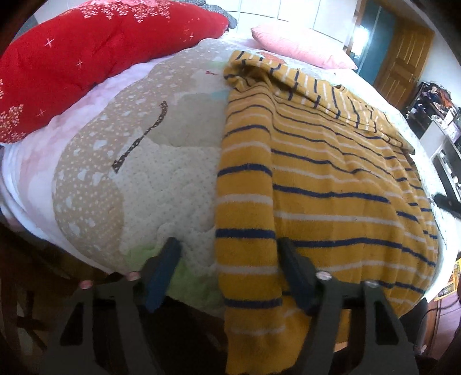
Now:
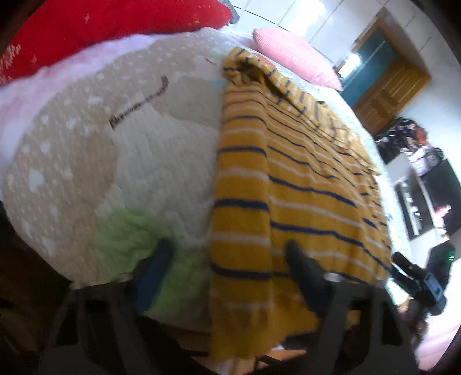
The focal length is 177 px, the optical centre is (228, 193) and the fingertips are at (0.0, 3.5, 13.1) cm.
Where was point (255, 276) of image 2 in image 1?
[261, 305]
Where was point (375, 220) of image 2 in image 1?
[415, 208]
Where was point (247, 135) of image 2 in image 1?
[243, 151]
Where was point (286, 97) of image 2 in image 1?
[296, 90]
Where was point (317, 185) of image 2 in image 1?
[339, 187]
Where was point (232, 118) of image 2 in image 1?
[230, 132]
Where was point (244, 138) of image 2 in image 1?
[240, 155]
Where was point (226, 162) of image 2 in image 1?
[222, 187]
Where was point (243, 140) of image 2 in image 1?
[239, 158]
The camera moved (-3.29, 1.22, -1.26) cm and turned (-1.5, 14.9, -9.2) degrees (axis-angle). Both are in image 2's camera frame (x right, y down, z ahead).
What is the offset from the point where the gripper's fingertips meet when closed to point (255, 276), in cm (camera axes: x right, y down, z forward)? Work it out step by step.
Same point in image 1: (261, 305)
Lens distortion: significant, but it mostly cancels in the depth
With the camera's turn undone = (261, 305) rotated by (1.5, -14.9, 9.2) degrees = (197, 299)
Parallax in x = 197 - 255 = -58 px
Pixels from centre = 197 - 228 = -31 px
Depth = (focal length × move right - pixels from centre × move ahead) / parallax = (177 × (-3.29) - (-31) × (-1.26)) / (-58) = (-582.33 - 39.06) / (-58) = -621.39 / (-58) = 10.7 cm
Right of the camera ≈ 1.8 cm
Down from the camera ≈ 5.5 cm
From the fingertips = (right, down, depth) - fingertips = (1.8, 5.5, 10.7) - (0.0, 3.5, 13.1) = (1.8, 2.0, -2.4) cm
If I closed now, would that point be between the fingertips? maybe
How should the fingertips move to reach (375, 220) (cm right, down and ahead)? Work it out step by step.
Same point in image 1: (415, 208)
Lens distortion: too large to triangulate
Depth by eye ≈ 22.4 cm
Right of the camera ≈ 25.1 cm
Down from the camera ≈ 4.6 cm
From the fingertips = (right, down, depth) - fingertips = (25.1, 4.6, 22.4) - (0.0, 3.5, 13.1) = (25.1, 1.1, 9.3) cm
If I closed now, would that point be between the fingertips? no
